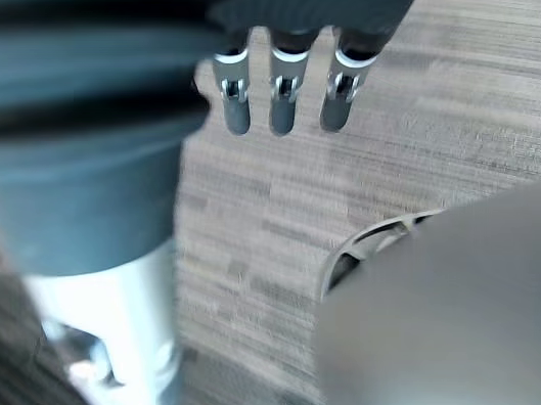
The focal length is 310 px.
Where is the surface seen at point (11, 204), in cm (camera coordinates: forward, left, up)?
(5.4, 4.7, 0.0)

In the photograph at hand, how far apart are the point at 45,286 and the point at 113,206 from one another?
0.03m

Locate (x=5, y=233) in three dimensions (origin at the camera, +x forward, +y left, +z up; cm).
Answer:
(6.0, 5.4, -0.6)

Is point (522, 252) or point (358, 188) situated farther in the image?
point (358, 188)

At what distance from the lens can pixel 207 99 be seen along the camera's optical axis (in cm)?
6.7

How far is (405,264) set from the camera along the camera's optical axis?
141 mm

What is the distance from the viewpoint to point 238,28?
0.224 ft

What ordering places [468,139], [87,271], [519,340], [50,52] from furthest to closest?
[468,139] → [519,340] → [87,271] → [50,52]

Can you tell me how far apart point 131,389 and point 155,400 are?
0.037ft

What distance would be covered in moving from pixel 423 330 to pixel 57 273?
12.4 cm

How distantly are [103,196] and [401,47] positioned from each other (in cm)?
57.7

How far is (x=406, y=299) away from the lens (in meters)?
0.13

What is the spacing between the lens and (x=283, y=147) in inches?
22.23

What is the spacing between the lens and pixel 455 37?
0.49 m

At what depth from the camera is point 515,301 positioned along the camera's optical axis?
0.11 metres

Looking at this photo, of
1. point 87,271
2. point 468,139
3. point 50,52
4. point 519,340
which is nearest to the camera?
point 50,52

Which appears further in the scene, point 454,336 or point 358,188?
point 358,188

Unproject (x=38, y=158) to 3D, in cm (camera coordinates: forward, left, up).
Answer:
(4.7, 3.6, 0.7)

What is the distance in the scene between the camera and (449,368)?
0.11 m

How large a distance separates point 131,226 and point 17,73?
3.6cm

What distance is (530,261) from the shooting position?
11.5 centimetres

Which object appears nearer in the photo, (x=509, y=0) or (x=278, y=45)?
(x=278, y=45)

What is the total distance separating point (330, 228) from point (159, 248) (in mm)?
457
